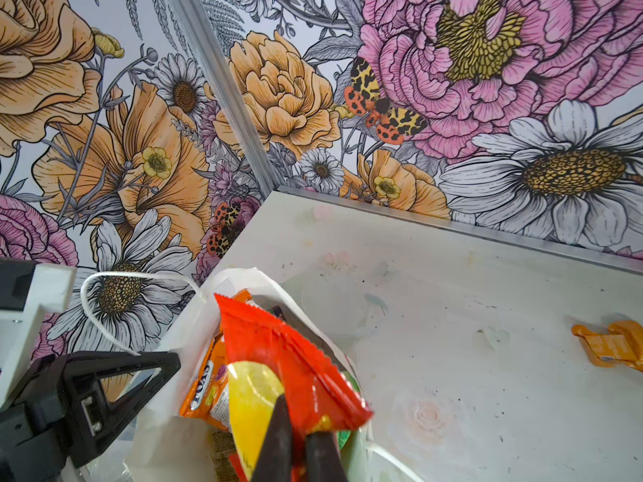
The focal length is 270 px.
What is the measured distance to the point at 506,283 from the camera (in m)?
0.48

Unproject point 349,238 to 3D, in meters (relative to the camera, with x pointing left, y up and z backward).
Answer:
(-0.060, 0.002, -0.619)

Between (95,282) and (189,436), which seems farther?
(95,282)

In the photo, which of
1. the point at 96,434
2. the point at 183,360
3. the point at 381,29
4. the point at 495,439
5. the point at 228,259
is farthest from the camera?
the point at 228,259

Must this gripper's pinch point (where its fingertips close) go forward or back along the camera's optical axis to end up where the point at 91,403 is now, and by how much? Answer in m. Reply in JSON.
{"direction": "forward", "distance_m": 0.086}

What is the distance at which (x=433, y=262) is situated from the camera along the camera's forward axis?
538mm

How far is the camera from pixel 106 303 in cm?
50.4

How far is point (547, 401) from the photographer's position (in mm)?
380

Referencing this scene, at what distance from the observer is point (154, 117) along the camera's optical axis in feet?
1.68

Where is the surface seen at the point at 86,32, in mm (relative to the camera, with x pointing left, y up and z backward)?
(366, 303, -404)

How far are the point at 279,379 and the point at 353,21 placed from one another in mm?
487

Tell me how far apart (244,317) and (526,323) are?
48.8 cm

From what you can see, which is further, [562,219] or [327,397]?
[562,219]

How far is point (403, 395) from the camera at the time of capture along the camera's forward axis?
0.42 meters

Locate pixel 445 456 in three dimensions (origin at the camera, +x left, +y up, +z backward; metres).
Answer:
(-0.164, -0.270, -0.365)

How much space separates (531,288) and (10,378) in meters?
0.63

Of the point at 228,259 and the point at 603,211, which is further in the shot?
the point at 228,259

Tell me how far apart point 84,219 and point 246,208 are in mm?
392

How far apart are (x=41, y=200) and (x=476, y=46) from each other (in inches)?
26.10

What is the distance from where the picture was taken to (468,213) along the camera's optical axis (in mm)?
571

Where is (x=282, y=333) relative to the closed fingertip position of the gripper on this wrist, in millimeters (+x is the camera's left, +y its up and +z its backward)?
(5, 23, -7)

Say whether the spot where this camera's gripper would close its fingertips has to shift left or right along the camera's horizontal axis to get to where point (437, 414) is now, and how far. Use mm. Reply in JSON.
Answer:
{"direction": "right", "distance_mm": 174}

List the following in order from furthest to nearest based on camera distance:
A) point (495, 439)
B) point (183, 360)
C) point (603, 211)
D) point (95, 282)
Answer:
point (95, 282) > point (603, 211) > point (495, 439) > point (183, 360)

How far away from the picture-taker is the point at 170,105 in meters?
0.54

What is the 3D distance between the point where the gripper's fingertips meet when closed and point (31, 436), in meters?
0.18

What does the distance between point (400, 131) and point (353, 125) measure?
0.09m

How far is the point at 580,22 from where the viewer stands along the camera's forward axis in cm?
32.7
